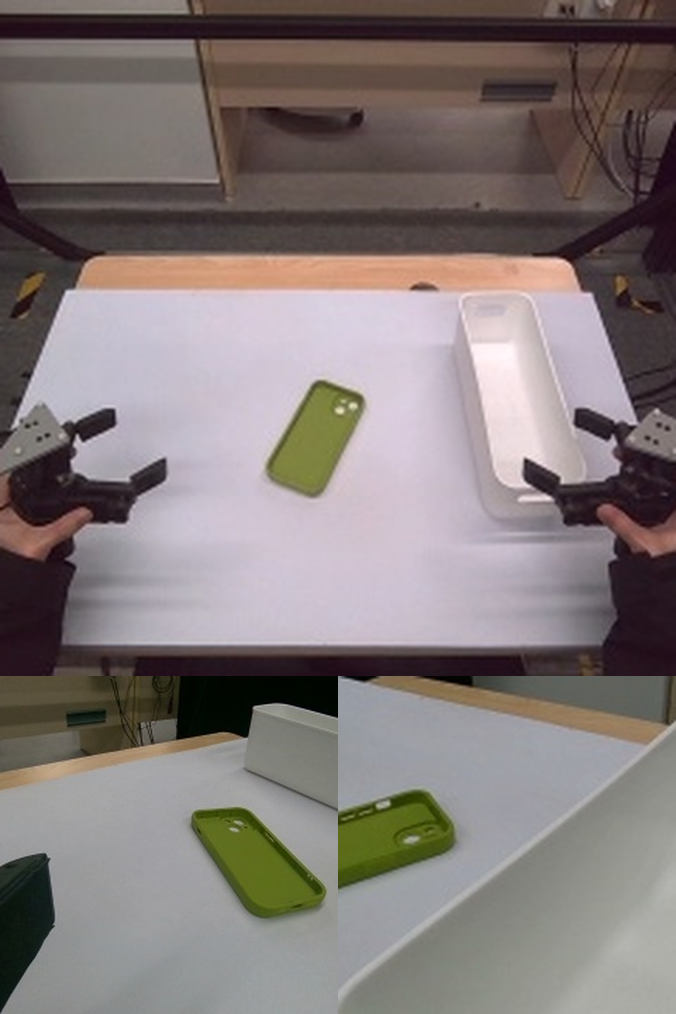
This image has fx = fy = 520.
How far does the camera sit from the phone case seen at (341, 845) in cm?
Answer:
roughly 35.6 cm
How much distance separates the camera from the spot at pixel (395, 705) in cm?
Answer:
roughly 60.3 cm
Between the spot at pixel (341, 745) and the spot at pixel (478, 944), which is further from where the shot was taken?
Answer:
the spot at pixel (341, 745)
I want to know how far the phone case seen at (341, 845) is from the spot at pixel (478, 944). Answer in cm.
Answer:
roughly 21.8 cm
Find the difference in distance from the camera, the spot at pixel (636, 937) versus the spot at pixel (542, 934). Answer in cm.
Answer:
roughly 6.0 cm
